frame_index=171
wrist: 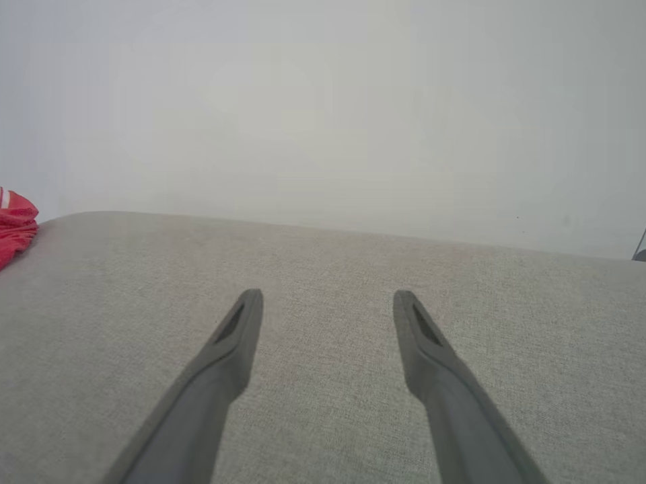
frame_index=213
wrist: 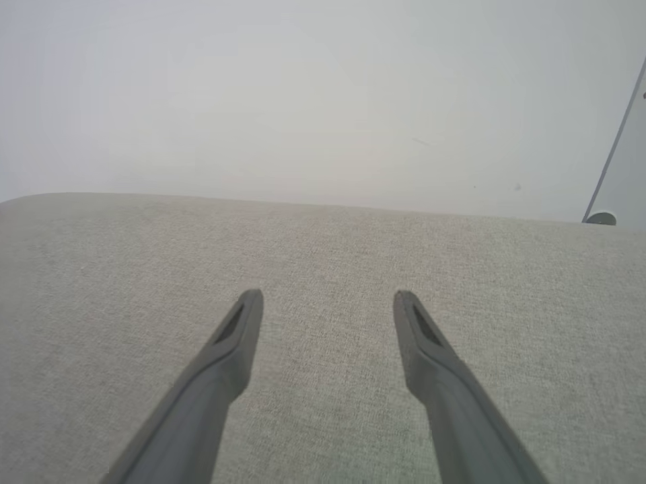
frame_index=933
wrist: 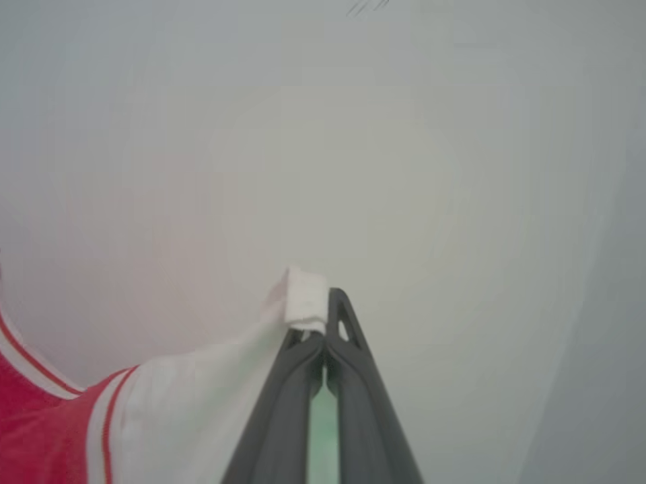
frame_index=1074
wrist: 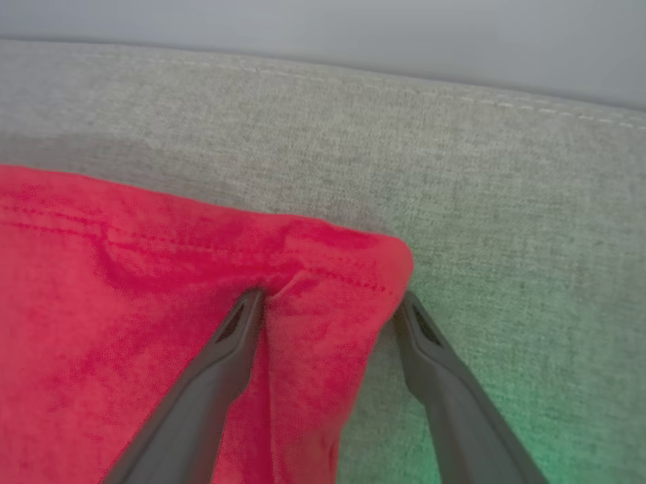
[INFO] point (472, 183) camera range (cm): 12.9
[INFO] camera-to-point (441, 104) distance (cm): 14.1
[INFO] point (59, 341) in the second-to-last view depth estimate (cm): 24.4
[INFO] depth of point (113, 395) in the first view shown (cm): 21.6
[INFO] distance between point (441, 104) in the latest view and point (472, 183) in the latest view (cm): 3.9
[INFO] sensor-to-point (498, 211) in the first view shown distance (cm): 50.7
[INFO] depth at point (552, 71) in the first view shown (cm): 39.9
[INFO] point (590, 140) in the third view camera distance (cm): 32.9
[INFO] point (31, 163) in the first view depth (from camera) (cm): 79.8
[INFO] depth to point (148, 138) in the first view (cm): 64.7
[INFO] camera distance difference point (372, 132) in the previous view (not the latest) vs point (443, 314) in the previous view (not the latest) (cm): 5.0
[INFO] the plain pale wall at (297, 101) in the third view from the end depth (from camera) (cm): 50.5
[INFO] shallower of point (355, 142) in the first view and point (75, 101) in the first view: point (355, 142) in the first view
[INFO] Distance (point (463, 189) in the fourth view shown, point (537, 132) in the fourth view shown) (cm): 4.2
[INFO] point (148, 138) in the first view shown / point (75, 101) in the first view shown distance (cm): 18.2
